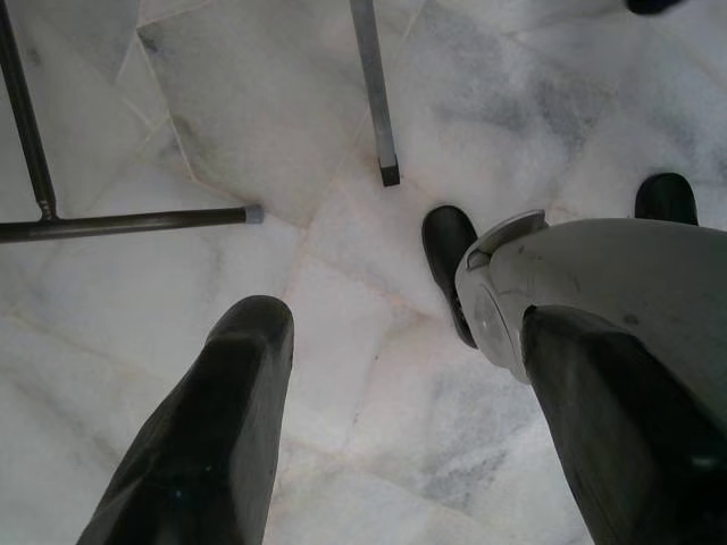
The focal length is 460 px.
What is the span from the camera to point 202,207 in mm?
632

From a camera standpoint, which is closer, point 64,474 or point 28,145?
point 28,145

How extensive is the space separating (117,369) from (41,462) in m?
0.206

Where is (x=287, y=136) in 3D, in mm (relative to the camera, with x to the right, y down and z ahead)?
(-112, -180, 613)

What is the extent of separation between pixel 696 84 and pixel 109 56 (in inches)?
29.95

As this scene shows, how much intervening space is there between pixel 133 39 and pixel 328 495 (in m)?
0.690

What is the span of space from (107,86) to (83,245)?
0.723 ft

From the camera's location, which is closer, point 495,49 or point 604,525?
point 604,525

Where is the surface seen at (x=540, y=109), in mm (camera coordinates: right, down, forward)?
(217, -210, 596)

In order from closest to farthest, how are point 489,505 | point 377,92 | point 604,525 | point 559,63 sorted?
point 604,525
point 377,92
point 559,63
point 489,505

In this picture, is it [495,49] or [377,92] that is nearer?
[377,92]

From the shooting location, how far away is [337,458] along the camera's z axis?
0.671 m

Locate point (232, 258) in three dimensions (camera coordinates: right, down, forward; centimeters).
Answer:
(-19.4, -1.9, 64.1)

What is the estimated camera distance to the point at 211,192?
629 millimetres

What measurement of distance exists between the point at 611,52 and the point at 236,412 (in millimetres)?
680

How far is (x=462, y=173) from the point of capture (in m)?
0.611

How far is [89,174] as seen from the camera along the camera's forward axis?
63.1 centimetres

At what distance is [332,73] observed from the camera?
1.965 ft

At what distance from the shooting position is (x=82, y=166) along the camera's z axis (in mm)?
630

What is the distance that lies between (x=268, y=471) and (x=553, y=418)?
0.184 feet

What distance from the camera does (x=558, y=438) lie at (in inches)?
3.59

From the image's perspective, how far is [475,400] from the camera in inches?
25.51

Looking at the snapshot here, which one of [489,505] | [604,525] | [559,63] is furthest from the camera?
[489,505]
